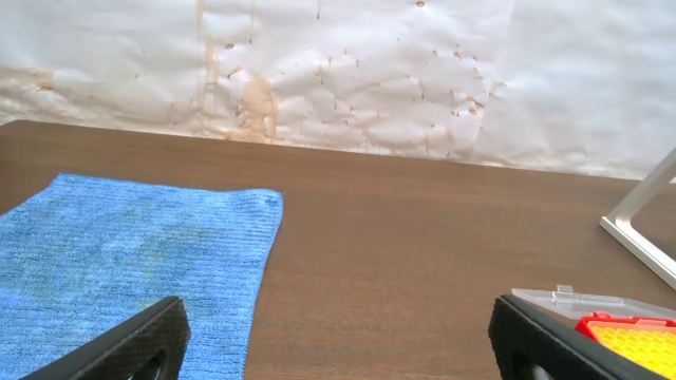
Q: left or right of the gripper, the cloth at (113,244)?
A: Left
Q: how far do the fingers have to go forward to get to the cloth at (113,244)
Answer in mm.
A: 202 mm
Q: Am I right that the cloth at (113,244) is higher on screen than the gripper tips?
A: Yes
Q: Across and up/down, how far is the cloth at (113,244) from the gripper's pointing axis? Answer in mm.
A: 238 mm to the left, then 130 mm down
